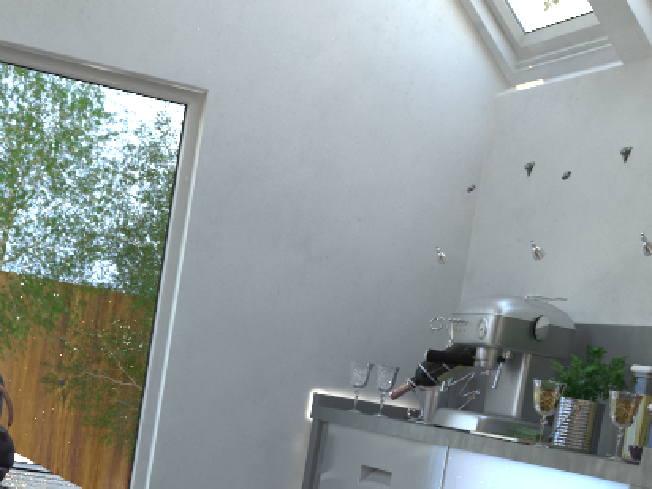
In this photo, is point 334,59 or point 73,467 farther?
point 334,59

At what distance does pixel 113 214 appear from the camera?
514cm

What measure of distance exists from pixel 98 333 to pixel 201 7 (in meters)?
1.24

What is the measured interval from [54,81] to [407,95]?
137 cm

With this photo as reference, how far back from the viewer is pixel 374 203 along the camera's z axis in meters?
5.49

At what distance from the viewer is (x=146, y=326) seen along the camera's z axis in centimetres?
517

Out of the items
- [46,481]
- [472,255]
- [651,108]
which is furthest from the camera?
[472,255]

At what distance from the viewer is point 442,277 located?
5.60 metres

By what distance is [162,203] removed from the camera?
205 inches

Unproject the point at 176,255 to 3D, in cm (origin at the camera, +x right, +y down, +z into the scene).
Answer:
(-55, 4, 521)

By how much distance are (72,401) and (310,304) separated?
998mm

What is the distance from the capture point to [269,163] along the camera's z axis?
5.32 meters

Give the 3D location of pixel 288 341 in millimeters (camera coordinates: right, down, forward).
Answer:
(-139, 367, 5326)

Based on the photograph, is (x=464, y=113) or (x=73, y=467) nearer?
(x=73, y=467)

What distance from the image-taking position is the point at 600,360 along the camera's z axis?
4.52 metres

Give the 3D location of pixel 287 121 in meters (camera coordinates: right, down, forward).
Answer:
(-0.14, -0.45, 5.35)

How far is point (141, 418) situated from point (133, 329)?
0.33 meters

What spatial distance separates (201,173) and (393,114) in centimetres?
82

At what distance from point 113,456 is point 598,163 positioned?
2024 mm

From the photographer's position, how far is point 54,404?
197 inches

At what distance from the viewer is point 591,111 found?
5.09 meters

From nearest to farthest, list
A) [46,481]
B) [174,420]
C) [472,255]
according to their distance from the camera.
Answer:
[46,481]
[174,420]
[472,255]
